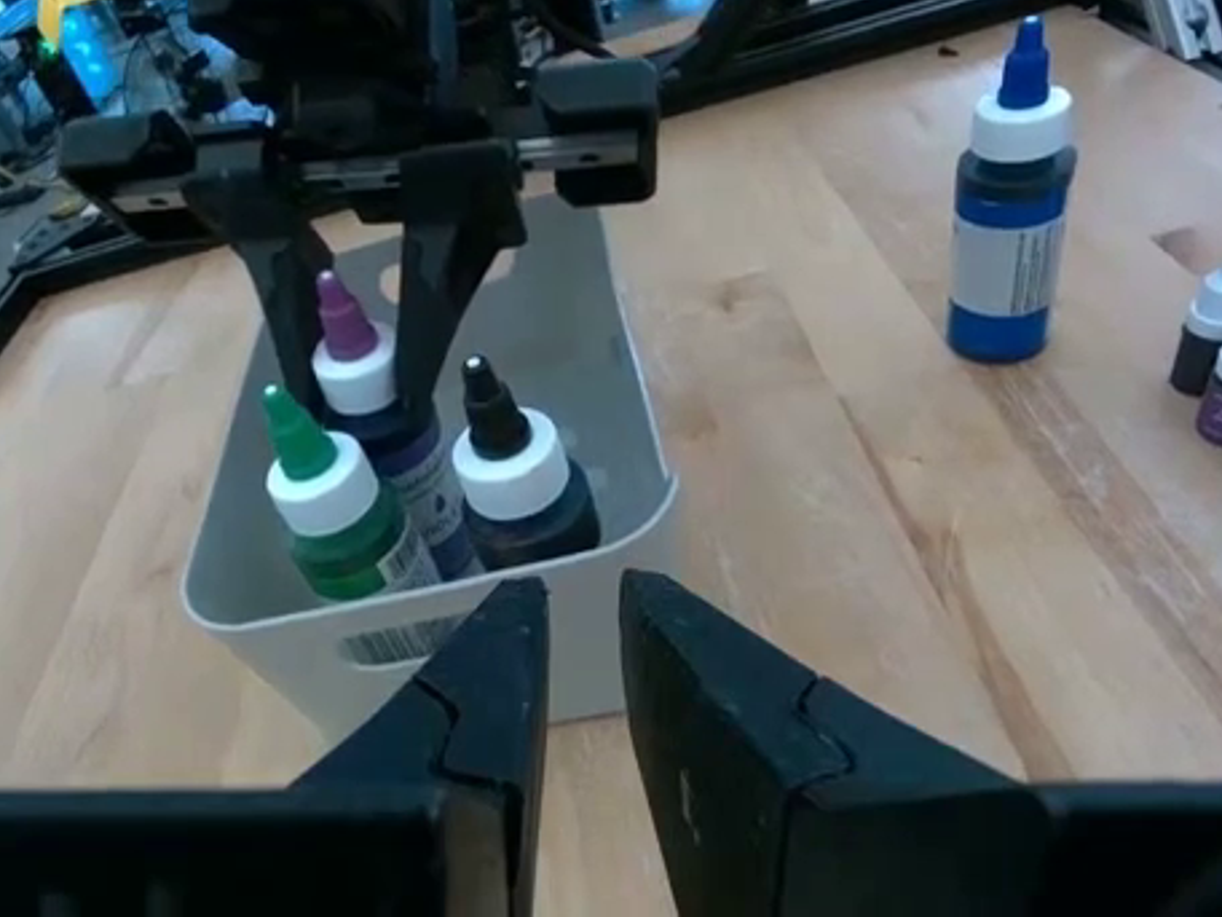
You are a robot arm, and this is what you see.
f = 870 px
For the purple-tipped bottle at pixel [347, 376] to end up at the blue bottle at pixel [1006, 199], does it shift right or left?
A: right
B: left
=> A: right
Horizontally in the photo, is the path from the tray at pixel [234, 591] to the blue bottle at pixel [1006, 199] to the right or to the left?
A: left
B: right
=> B: right
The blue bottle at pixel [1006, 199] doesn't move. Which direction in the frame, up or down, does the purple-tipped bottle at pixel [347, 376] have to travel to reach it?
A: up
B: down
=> A: up
